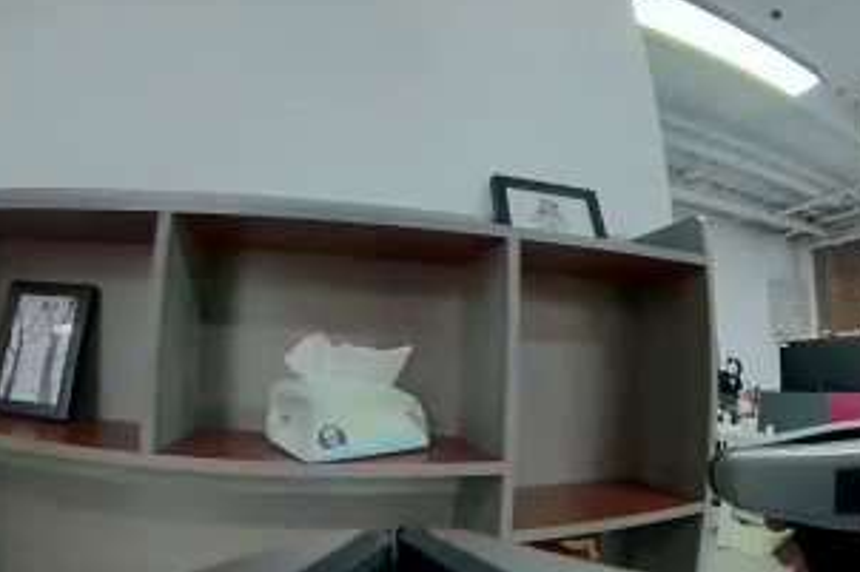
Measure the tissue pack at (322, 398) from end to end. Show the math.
True size ≈ 13.7 cm
Edges: (269, 398), (417, 398)
Size in the image = 417 − 269 = 148 px
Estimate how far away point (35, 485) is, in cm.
39.5
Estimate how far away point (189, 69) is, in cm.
47.3
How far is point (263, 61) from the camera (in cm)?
48.9
